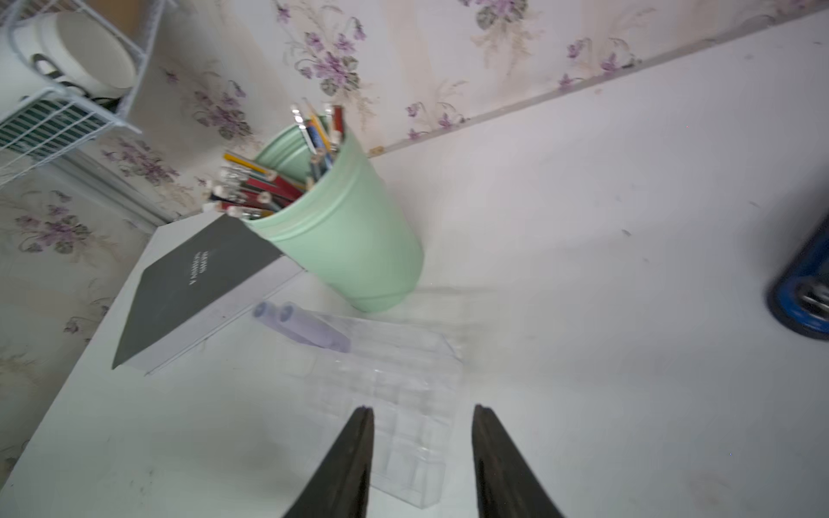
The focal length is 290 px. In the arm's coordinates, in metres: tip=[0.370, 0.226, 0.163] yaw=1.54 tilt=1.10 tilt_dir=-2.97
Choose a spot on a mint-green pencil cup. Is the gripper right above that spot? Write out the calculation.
Mint-green pencil cup: pixel (343, 231)
Spot straight below the gripper: (495, 449)
Offset right in the picture ≈ -0.079 m
Offset up in the picture ≈ 0.128 m
Picture right, in the arm's axes = (cos(yaw), sin(yaw)) = (cos(1.54), sin(1.54)) = (0.031, 1.000)
Picture up, in the arm's axes = (-sin(yaw), cos(yaw)) = (-1.000, 0.031)
Move = offset right × picture right + offset up × picture up = -0.079 × (0.031, 1.000) + 0.128 × (-1.000, 0.031) = (-0.130, -0.075) m
New position = tip + move = (0.370, 0.226) + (-0.130, -0.075) = (0.240, 0.151) m
Length of the move = √((-0.130)² + (-0.075)²) = 0.150 m
Lined up (within 0.02 m)? 0.150 ≥ 0.02, so no
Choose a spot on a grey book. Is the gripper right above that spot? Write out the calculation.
Grey book: pixel (226, 268)
Spot straight below the gripper: (495, 449)
Offset right in the picture ≈ -0.318 m
Offset up in the picture ≈ 0.188 m
Picture right, in the arm's axes = (cos(yaw), sin(yaw)) = (cos(1.54), sin(1.54)) = (0.031, 1.000)
Picture up, in the arm's axes = (-sin(yaw), cos(yaw)) = (-1.000, 0.031)
Move = offset right × picture right + offset up × picture up = -0.318 × (0.031, 1.000) + 0.188 × (-1.000, 0.031) = (-0.198, -0.312) m
New position = tip + move = (0.370, 0.226) + (-0.198, -0.312) = (0.172, -0.086) m
Length of the move = √((-0.198)² + (-0.312)²) = 0.370 m
Lined up (within 0.02 m)? 0.370 ≥ 0.02, so no
